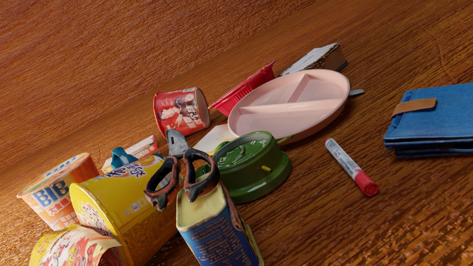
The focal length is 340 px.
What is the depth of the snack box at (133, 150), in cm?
94.3
